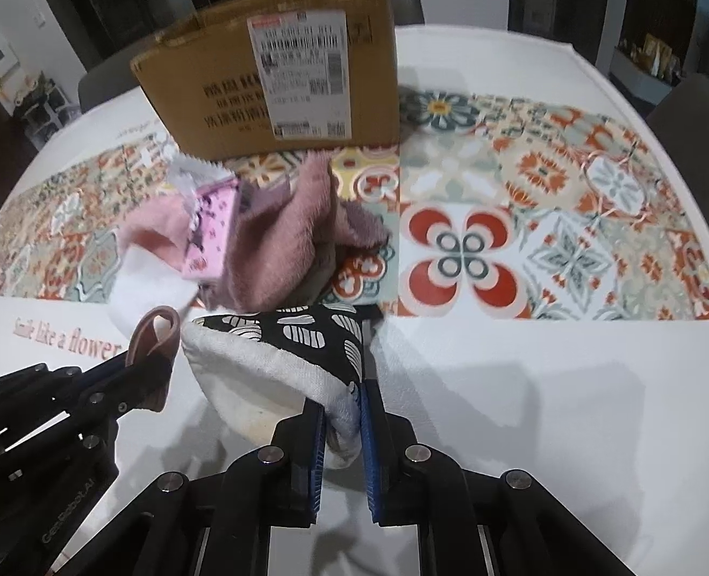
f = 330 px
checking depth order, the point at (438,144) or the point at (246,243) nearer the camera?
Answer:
Comparing the point at (438,144) and the point at (246,243), the smaller distance from the camera belongs to the point at (246,243).
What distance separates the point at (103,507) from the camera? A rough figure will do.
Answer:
Looking through the camera, the point at (103,507) is about 16 centimeters away.
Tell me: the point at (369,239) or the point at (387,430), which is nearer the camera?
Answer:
Of the point at (369,239) and the point at (387,430), the camera is closer to the point at (387,430).
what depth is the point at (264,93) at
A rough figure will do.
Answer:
The distance from the camera to the point at (264,93) is 24 centimeters.
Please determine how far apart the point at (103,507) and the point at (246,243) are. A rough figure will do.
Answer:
Taking depth into account, the point at (103,507) and the point at (246,243) are 24 centimeters apart.
